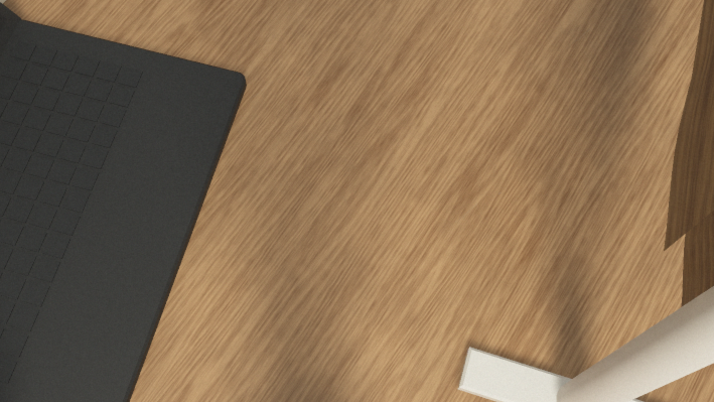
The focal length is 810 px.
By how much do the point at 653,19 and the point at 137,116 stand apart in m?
0.448

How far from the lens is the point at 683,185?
399 millimetres

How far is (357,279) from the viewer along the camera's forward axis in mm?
610

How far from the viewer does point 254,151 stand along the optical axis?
64.8cm

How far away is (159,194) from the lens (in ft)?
2.031

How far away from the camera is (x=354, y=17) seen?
699 mm

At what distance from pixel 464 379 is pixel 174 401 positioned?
206 millimetres

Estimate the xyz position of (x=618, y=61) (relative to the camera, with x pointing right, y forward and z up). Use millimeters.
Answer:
(222, 687, 118)

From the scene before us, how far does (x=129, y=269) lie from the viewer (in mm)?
596

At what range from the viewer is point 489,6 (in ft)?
2.316

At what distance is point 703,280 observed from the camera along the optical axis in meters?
0.453

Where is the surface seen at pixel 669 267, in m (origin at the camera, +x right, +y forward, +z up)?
(0.237, 0.619, -0.050)

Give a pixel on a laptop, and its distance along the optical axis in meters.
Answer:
[35, 199], 0.614 meters

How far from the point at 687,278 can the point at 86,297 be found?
16.06 inches
